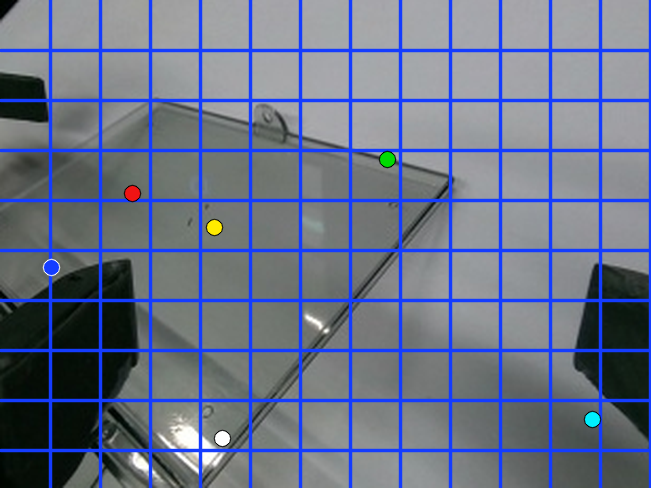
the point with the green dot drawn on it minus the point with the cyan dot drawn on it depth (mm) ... 63
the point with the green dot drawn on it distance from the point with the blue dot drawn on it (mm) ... 176
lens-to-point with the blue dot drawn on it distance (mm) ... 227
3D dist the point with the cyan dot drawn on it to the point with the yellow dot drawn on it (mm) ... 150
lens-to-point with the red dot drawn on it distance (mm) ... 232
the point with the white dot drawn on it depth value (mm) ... 150
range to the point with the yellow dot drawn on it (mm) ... 198
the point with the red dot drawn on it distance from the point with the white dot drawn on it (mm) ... 138
